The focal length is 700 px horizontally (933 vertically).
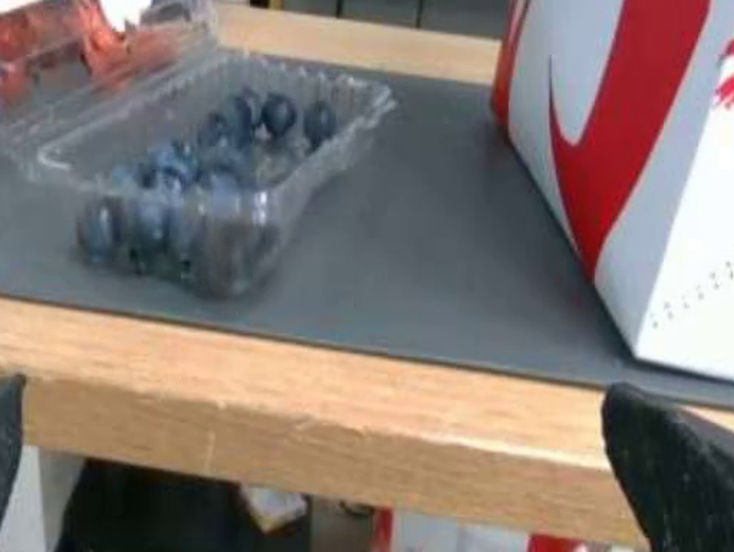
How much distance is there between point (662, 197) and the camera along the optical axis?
25.4cm

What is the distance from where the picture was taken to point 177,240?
25.1 cm

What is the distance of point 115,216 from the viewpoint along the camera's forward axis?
250 millimetres

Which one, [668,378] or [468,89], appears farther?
[468,89]

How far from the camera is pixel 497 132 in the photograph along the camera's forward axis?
495 mm

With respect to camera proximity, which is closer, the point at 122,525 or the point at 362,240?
the point at 362,240

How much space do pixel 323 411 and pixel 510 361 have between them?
74 millimetres

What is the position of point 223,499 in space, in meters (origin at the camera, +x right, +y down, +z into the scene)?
(-0.263, 0.306, 1.232)

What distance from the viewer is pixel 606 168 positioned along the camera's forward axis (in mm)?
290

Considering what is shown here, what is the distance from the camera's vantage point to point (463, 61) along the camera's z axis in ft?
2.349

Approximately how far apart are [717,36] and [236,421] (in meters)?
0.170

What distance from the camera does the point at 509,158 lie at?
1.472 feet

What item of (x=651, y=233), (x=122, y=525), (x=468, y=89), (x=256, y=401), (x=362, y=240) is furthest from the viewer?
(x=122, y=525)

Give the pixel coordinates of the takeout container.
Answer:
[213, 183]

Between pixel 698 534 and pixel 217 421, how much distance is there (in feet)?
0.452

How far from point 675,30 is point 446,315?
10.2 centimetres

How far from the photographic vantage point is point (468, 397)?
9.06 inches

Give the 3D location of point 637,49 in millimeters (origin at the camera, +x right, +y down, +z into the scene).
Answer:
(96, -60, 279)
